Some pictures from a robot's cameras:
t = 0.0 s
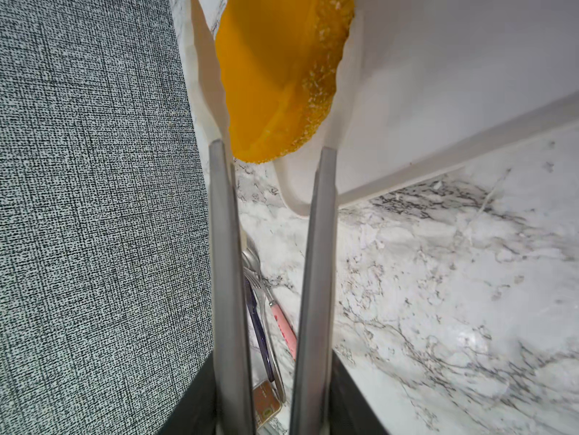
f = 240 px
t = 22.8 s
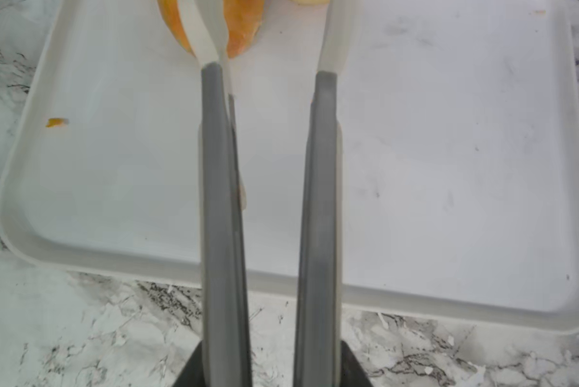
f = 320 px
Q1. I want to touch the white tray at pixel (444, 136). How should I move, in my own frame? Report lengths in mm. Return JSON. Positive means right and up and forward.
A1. {"right_mm": 129, "up_mm": 3, "forward_mm": 158}

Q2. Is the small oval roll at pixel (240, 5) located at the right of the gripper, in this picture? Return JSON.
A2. {"value": false}

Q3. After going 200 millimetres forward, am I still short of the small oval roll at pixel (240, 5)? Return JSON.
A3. {"value": false}

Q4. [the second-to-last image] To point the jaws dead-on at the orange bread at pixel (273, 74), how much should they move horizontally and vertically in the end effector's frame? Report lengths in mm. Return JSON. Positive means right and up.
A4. {"right_mm": 3, "up_mm": 95}

